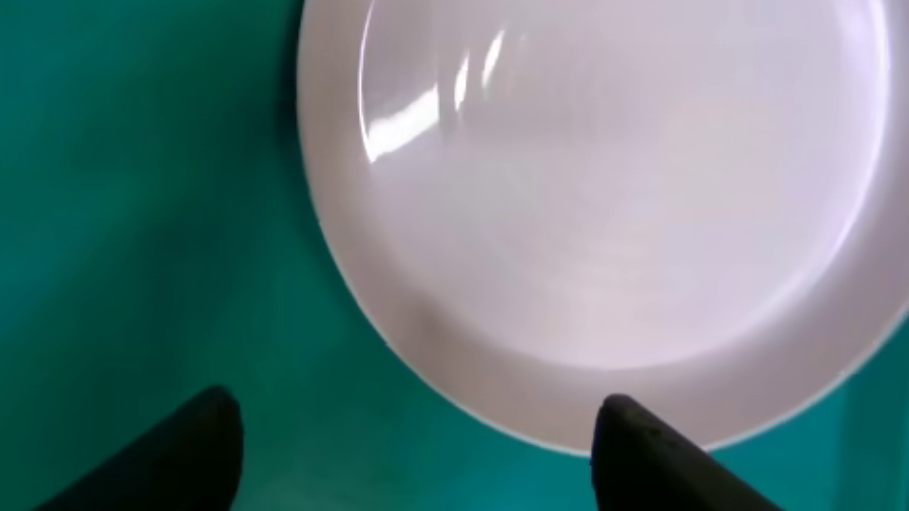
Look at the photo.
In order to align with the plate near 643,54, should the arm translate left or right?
right
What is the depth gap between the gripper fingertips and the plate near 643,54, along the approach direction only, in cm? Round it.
10 cm
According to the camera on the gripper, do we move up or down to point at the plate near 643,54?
up
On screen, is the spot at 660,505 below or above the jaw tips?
below
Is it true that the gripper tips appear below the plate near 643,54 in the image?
yes
